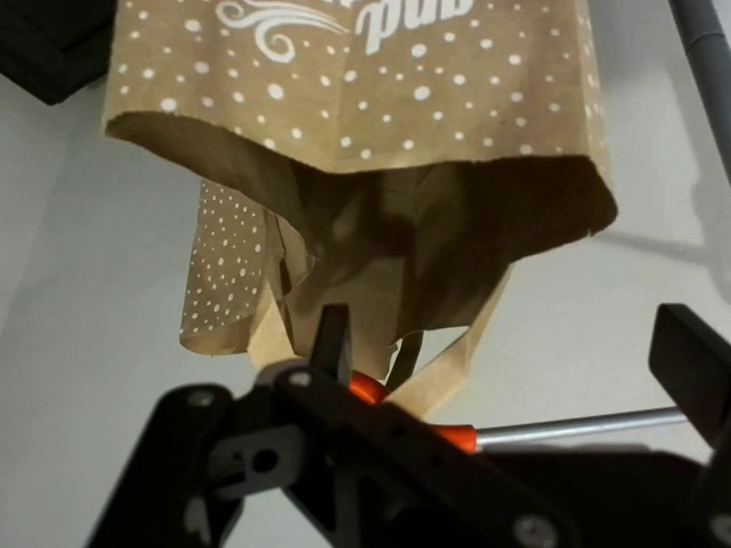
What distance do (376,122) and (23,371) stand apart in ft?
3.599

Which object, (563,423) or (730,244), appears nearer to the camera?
(563,423)

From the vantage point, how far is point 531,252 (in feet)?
0.785

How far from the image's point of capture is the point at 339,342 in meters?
0.134

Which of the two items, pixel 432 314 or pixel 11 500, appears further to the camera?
pixel 11 500

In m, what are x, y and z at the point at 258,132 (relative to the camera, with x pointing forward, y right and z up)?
(0.188, -0.035, 0.047)

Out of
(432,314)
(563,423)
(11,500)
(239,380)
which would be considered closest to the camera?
(563,423)

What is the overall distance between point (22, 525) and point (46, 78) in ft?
2.687

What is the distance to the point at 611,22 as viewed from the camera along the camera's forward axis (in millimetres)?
639

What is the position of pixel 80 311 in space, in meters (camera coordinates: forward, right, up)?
(1.046, -0.514, -0.068)

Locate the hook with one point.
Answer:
(367, 387)

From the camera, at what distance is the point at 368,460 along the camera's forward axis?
88 mm

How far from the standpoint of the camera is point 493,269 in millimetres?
272

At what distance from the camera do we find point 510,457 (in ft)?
0.317

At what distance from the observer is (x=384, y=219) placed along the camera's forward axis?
1.585ft

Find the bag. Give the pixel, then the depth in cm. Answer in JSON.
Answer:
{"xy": [367, 114], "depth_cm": 19.8}

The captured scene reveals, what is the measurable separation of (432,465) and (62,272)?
4.003 ft

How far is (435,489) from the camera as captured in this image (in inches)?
3.05

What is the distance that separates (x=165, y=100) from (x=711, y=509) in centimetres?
17.5
